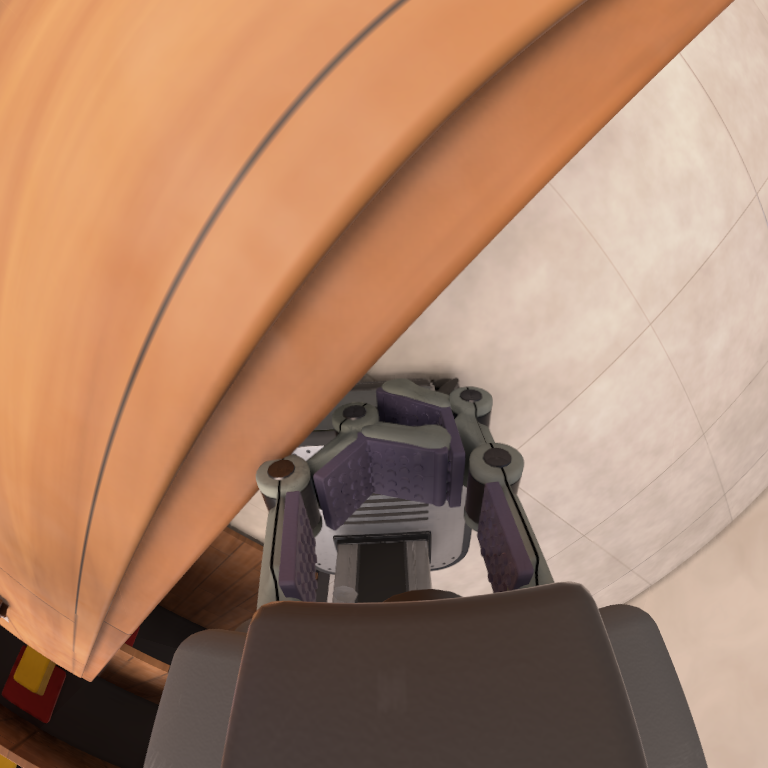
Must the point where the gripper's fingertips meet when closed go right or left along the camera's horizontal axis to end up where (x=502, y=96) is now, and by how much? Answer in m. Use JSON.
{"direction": "right", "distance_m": 0.017}

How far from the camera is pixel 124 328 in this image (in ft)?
0.208

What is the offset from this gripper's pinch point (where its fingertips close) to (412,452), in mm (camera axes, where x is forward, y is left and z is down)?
(-37, -2, 10)

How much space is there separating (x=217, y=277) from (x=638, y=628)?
8.8 cm

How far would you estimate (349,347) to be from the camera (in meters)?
0.083

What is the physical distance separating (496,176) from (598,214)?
84.0cm

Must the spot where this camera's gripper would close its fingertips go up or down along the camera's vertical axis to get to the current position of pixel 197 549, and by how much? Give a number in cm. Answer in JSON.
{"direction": "down", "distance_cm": 5.5}

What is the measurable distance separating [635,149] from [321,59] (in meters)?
0.942

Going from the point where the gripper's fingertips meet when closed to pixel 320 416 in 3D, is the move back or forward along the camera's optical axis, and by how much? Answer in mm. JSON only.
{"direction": "back", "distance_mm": 47}

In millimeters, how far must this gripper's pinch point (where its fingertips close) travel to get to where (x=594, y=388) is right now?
942

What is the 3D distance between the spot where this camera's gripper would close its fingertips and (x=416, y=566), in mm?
682

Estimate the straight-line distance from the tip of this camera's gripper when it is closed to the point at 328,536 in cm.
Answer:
74.4

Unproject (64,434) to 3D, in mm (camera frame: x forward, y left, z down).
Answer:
(77, 91, 14)

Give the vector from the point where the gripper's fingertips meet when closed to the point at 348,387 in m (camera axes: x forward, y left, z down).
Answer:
(-0.051, 0.015, -0.009)

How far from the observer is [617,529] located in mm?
1209

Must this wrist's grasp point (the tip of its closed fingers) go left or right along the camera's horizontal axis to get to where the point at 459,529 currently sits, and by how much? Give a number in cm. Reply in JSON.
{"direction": "right", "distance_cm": 16.4}

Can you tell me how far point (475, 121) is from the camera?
59mm

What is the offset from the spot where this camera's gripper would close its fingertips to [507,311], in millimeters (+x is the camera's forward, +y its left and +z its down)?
(657, -273, -173)

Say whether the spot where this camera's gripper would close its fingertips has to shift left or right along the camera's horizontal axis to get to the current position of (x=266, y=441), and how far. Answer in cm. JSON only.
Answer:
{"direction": "left", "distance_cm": 3.8}

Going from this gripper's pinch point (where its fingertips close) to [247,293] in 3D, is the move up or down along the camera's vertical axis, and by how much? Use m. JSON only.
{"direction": "up", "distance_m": 0.025}
